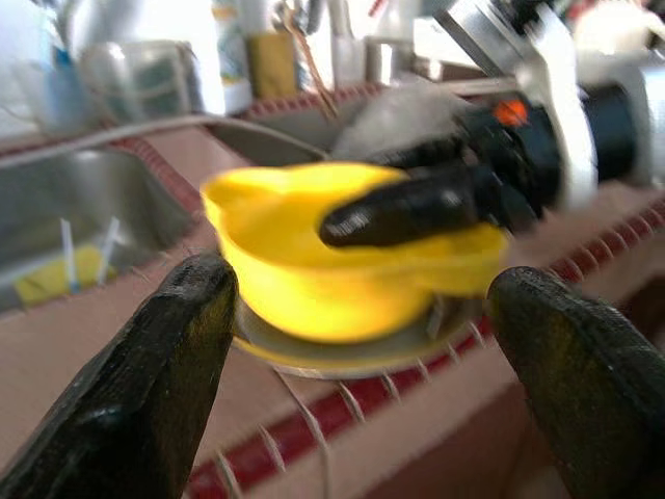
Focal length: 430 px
From the camera's point of view, how much farther is pixel column 104, row 218 than pixel column 550, row 286 in centimetres? A rough figure will do.
45 cm
From the camera's point of view, how much farther is pixel column 138, row 145 than pixel column 636, row 131 in centimetres? A rough figure will do.
32 cm
From the camera's point of view, how much farther is pixel column 631, row 47 than pixel column 307, row 394 in centimetres? A rough figure will do.
35 cm
Tell me the distance from the viewpoint to pixel column 517, row 117. [centimetres] A rough figure will do.
18 cm
what is distance between pixel column 631, row 47 and pixel column 104, row 218
[centimetres] A rough figure will do.
71 cm
Quick check: how far is pixel column 550, row 286 from pixel column 636, row 131 in centimetres? A rough figure will do.
14 cm
How far apart are pixel column 307, row 394 and pixel column 517, row 117 in real space, point to point in centimetres? A rough figure will do.
15 cm
